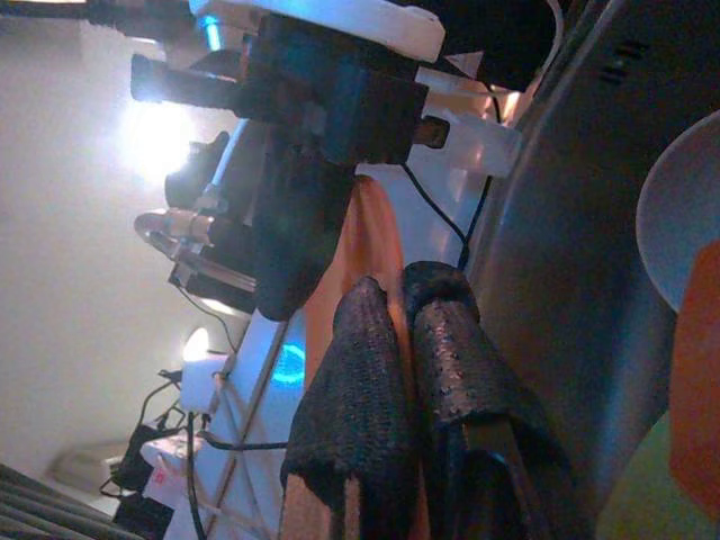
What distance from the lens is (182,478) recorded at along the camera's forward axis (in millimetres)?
515

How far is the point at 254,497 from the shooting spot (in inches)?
20.36

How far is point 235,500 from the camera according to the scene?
510mm

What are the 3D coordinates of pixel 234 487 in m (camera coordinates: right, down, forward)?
(-0.147, 0.247, 0.514)

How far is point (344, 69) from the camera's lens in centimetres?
13.0

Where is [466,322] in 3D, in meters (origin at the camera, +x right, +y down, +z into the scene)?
(0.017, 0.008, 0.074)

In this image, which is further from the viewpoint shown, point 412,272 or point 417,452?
point 412,272

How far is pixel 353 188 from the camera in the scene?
14.5 centimetres

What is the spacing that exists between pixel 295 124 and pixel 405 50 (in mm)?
42

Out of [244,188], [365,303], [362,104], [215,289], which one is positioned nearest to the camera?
[365,303]

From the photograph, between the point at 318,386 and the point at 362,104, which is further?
the point at 362,104

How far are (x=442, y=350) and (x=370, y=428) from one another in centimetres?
1.6

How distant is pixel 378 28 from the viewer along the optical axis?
0.128 meters

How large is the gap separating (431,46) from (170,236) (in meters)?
0.305

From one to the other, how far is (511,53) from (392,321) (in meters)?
0.500

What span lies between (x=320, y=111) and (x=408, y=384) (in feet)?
0.327

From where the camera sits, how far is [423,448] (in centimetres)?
6.1

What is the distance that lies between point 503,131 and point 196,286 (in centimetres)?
47.1

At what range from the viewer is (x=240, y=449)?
511mm

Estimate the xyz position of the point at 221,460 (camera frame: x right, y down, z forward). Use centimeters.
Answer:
(-16.2, 21.5, 51.1)

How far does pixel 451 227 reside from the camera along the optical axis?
1.920 ft

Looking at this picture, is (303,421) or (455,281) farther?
(455,281)

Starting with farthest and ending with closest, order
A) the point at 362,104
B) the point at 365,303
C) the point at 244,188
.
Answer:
the point at 244,188, the point at 362,104, the point at 365,303
